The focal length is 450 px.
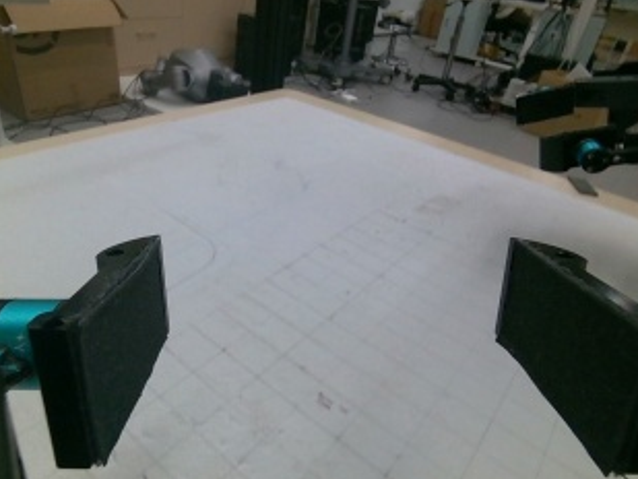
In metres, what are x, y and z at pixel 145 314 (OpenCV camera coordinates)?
(-0.035, 0.015, 0.087)

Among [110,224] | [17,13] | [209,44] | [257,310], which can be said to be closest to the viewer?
[257,310]

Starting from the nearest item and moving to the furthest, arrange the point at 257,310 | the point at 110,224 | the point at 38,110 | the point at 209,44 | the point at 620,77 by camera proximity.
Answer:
1. the point at 257,310
2. the point at 110,224
3. the point at 620,77
4. the point at 38,110
5. the point at 209,44

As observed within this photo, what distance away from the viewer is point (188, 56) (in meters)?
2.45

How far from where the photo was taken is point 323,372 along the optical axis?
0.22m

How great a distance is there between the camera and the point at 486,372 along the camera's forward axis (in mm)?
241

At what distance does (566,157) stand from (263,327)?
0.680 feet

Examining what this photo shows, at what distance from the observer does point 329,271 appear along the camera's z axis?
0.29m

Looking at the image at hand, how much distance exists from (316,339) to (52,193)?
0.24 metres

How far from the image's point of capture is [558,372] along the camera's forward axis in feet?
0.28

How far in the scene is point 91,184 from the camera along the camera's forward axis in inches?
13.53

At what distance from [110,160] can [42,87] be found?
81.00 inches

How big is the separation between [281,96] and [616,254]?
467 millimetres

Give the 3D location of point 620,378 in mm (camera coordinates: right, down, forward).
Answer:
(46, 21, 71)

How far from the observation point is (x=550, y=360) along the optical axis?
0.09m

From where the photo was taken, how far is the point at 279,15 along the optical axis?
210.5cm

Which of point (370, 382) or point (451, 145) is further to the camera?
point (451, 145)

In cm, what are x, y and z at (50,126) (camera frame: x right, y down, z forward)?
(-125.3, -52.6, 199.3)

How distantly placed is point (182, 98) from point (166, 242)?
2431 mm

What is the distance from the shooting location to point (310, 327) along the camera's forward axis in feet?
0.81

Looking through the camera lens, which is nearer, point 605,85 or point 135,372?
point 135,372

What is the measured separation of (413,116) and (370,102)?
0.33 metres

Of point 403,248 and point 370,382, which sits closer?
point 370,382
